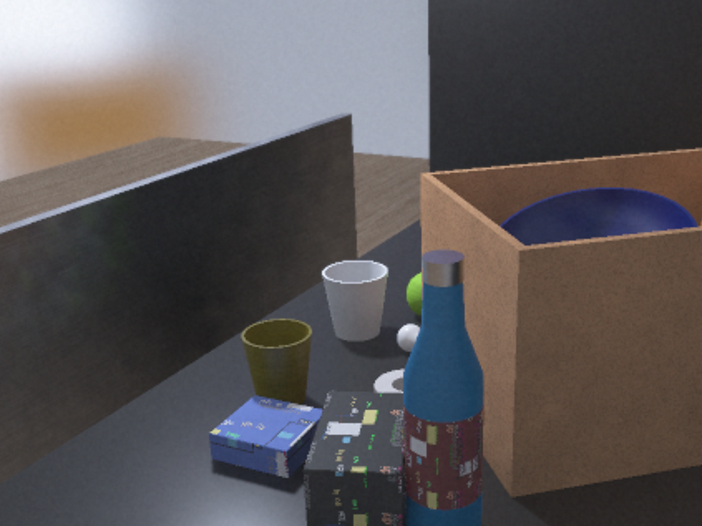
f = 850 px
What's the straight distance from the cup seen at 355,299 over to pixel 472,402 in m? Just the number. 0.393
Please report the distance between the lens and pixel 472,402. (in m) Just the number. 0.609
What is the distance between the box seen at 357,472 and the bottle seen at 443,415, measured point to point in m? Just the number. 0.083
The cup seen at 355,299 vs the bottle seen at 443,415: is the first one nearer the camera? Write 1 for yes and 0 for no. 0
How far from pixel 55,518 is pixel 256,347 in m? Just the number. 0.238
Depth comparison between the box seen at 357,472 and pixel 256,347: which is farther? pixel 256,347
